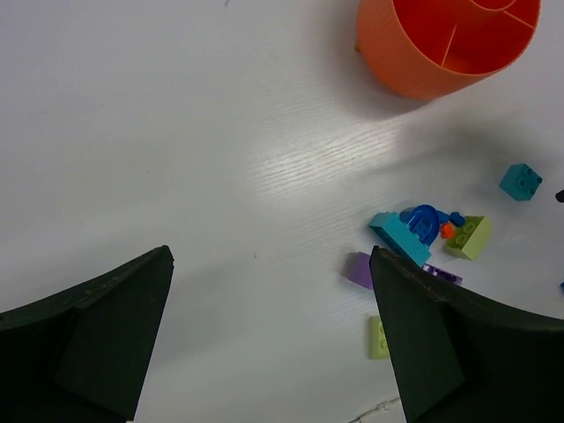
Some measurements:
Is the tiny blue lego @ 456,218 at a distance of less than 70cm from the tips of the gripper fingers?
Yep

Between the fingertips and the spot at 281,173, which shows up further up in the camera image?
The spot at 281,173

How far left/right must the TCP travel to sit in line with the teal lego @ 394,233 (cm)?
11.9cm to the right

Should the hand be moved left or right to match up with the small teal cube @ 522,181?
Right

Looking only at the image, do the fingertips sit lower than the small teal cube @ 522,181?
Yep

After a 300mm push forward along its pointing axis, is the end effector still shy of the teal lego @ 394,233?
Nope

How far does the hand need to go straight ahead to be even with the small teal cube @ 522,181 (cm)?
19.8cm

